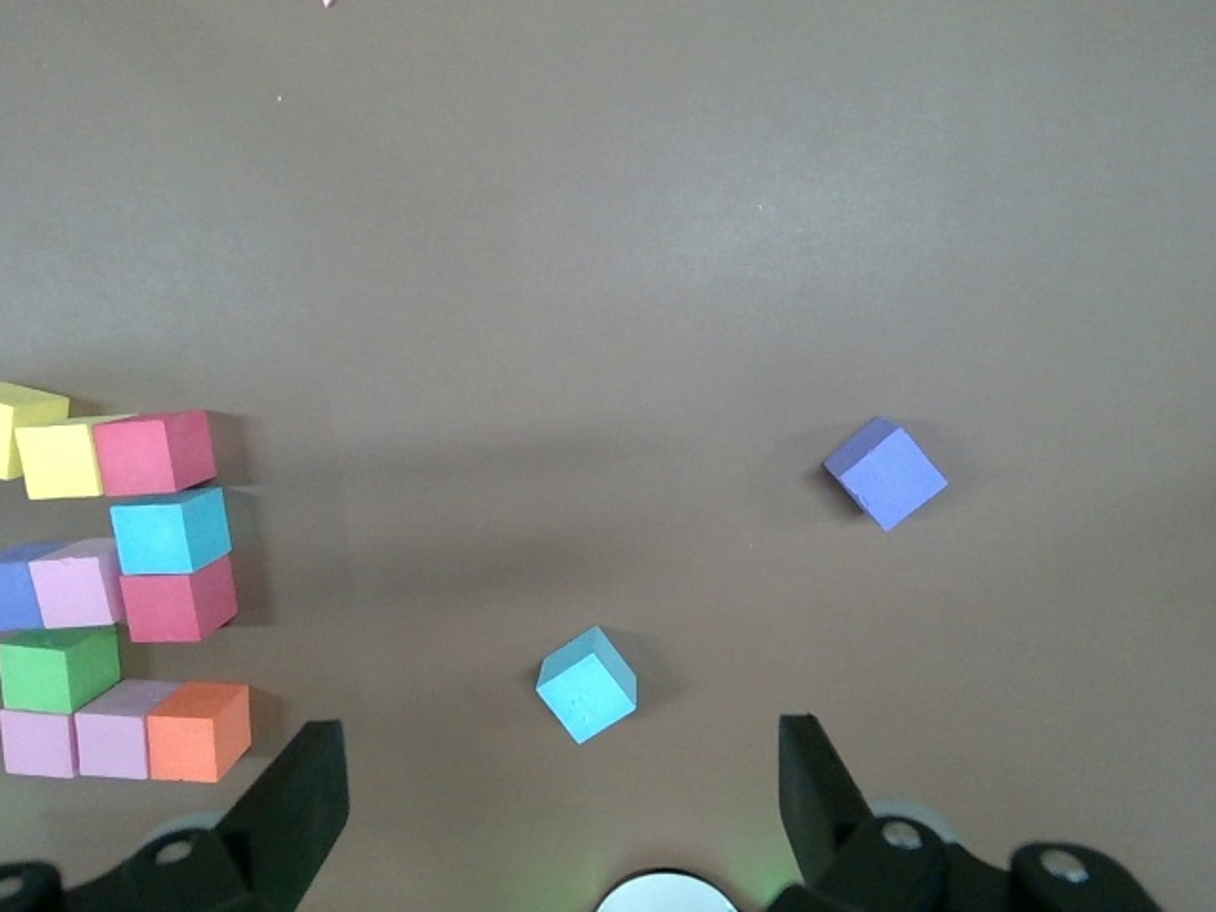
Reading across the image the way English is read, which one comes earlier, the cyan cube at [589, 684] or the yellow block at [27, 407]? the yellow block
Loading items starting from the right side of the image, is the cyan cube at [589, 684] loaded before or after the pink block at [149, 455]? before
If this image loads line by line from the top down, which of the cyan cube at [589, 684] or the pink block at [149, 455] appears on screen first? the pink block
Which of the purple block at [111, 726] or the pink block at [149, 455] has the larger y coordinate if y increases downward in the image? the purple block
